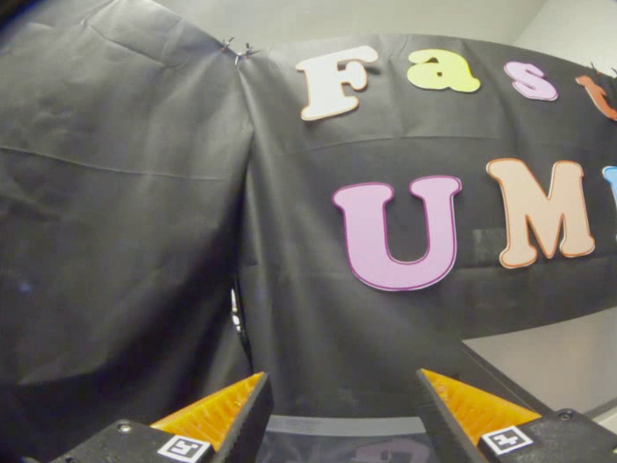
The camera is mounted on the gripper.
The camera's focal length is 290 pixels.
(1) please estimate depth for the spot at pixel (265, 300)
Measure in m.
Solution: approximately 0.539 metres
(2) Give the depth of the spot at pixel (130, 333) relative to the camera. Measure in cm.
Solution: approximately 32.3 centimetres
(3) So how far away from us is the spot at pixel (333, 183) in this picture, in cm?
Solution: approximately 59.5 centimetres
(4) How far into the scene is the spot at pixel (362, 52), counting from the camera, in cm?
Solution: approximately 61.6 centimetres
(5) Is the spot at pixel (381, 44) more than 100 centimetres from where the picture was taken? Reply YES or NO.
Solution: NO
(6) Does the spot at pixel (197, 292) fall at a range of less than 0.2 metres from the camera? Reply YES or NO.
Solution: NO
